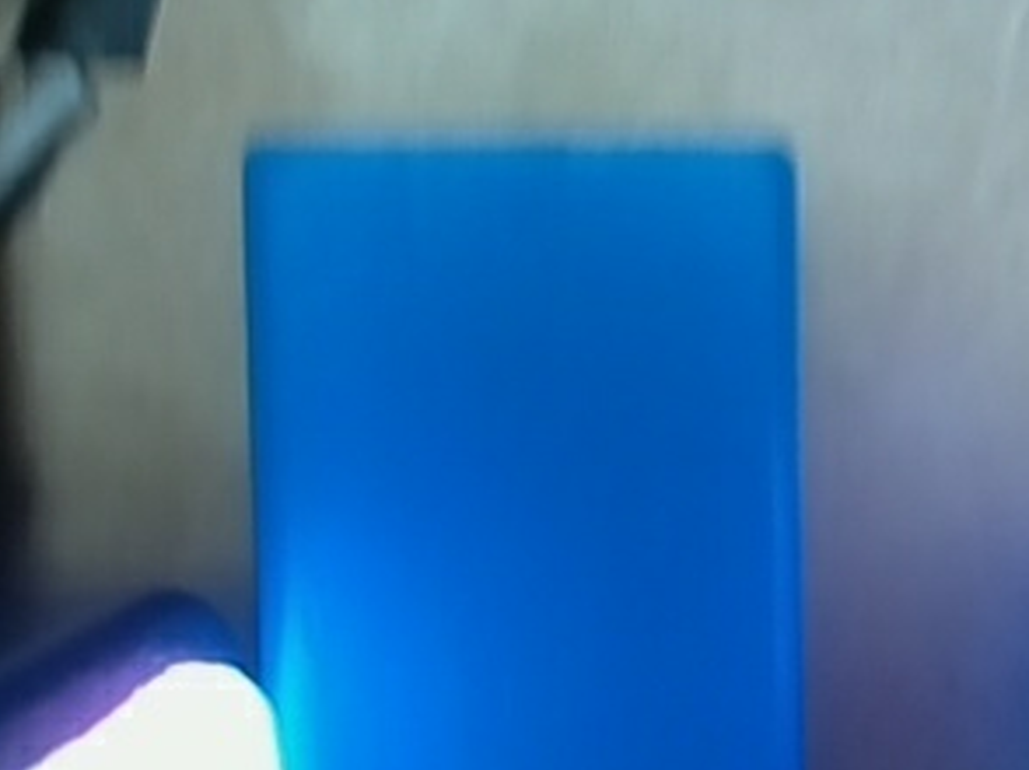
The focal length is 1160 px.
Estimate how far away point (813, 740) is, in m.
0.08
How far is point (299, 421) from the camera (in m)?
0.06
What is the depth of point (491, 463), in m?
0.06
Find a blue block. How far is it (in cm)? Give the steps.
Position in the image: (530, 348)
Edges: (265, 617), (801, 610)
Size in pixels = sqrt((801 - 265)**2 + (617 - 610)**2) = 536 px
Physical size ~ 2.9 cm
Depth = focal length * physical size / size in pixels = 1160 * 2.9 / 536 = 6.3 cm
